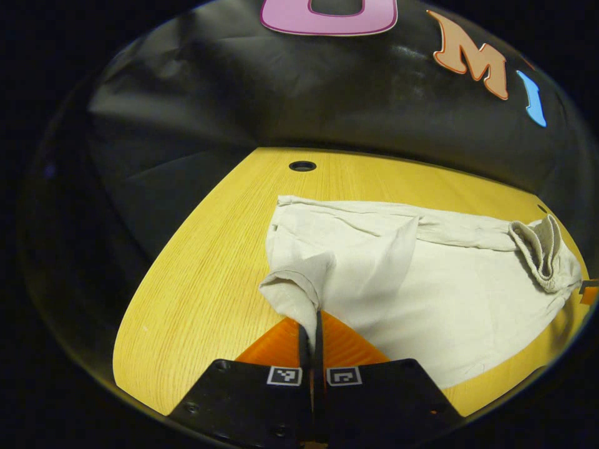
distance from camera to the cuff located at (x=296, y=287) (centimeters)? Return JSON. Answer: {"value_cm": 13.8}
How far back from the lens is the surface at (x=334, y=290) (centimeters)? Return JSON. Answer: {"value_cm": 15.4}
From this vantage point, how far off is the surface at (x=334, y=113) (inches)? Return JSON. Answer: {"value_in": 14.9}
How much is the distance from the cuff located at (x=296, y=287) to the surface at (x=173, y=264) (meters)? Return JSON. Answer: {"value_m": 0.141}
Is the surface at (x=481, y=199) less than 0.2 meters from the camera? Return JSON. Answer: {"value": false}
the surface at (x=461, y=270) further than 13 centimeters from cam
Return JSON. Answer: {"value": true}
